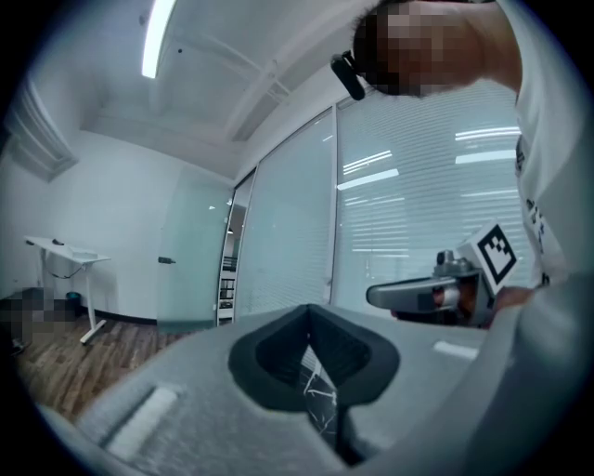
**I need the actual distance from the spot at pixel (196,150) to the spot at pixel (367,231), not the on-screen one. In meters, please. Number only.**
2.822

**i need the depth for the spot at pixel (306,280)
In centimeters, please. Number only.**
69.8

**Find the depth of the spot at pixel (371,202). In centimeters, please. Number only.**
54.7

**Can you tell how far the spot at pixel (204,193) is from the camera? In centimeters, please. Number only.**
183.7

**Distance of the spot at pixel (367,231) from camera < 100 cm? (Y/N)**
Y

